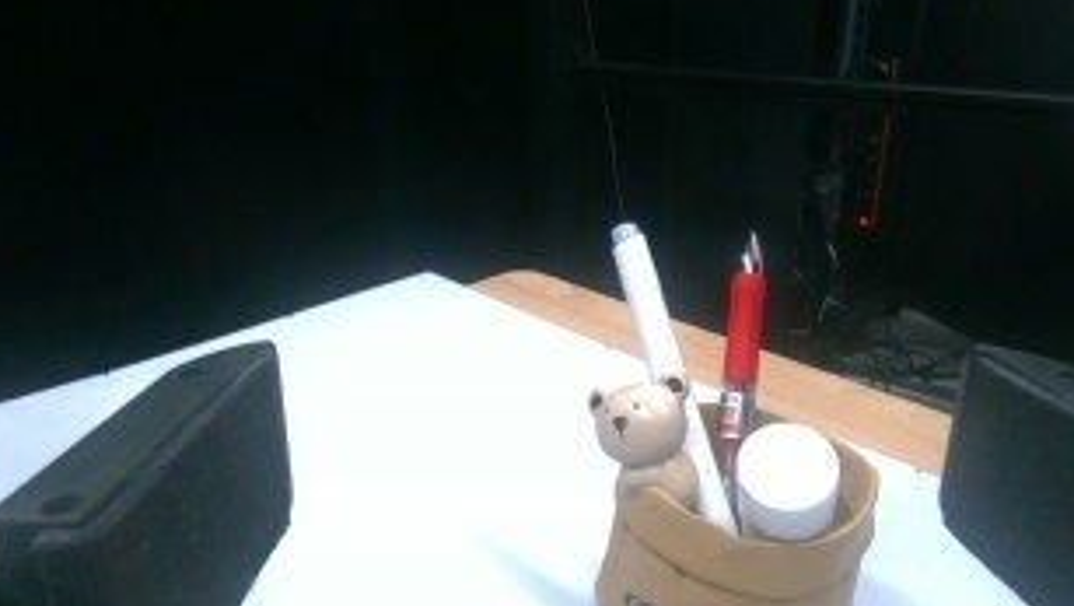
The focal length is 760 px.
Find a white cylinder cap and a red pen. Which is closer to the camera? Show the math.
White cylinder cap: pixel (785, 457), depth ≈ 19.6 cm
Red pen: pixel (750, 285), depth ≈ 26.2 cm
Comparison: 19.6 < 26.2
Answer: white cylinder cap
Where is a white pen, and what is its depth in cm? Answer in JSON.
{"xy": [631, 250], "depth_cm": 27.4}
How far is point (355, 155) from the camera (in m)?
1.289
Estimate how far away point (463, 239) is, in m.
1.478
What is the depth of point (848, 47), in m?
1.880
